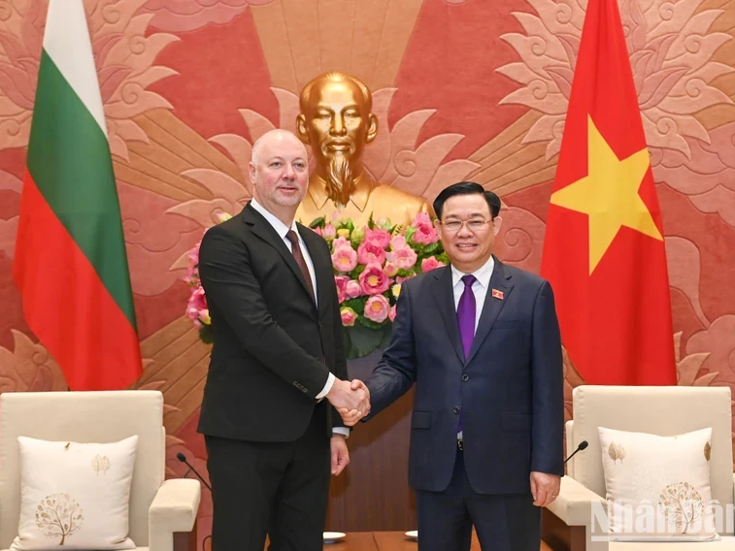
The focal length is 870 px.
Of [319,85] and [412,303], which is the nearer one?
[412,303]

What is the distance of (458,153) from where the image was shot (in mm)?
4166

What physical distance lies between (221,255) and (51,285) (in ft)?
5.22

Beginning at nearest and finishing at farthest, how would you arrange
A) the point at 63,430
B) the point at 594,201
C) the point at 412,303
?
the point at 412,303 → the point at 63,430 → the point at 594,201

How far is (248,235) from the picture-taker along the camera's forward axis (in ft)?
7.75

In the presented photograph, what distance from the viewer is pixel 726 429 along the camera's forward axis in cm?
326

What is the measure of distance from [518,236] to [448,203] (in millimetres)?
1854

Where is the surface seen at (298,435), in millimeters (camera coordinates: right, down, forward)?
(-183, 423, 2298)

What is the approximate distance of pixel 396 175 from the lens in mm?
4164

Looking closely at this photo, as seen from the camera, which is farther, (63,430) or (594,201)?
(594,201)

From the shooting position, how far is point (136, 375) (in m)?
3.65

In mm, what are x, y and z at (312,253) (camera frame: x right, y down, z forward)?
(-160, -63, 2501)

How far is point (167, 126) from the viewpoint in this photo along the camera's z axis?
4.09 metres

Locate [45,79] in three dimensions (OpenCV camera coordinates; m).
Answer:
(-1.37, -0.84, 3.69)

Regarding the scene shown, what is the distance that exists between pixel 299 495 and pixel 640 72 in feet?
9.25

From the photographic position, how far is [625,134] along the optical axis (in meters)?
3.76

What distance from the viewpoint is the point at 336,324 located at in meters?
2.55

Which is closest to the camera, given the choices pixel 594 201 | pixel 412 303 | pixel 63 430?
pixel 412 303

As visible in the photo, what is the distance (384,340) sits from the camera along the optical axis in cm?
339

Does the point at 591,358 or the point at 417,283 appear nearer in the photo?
the point at 417,283

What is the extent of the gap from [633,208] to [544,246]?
16.2 inches

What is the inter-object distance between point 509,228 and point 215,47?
1.65 m

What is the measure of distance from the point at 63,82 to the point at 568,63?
2.33m
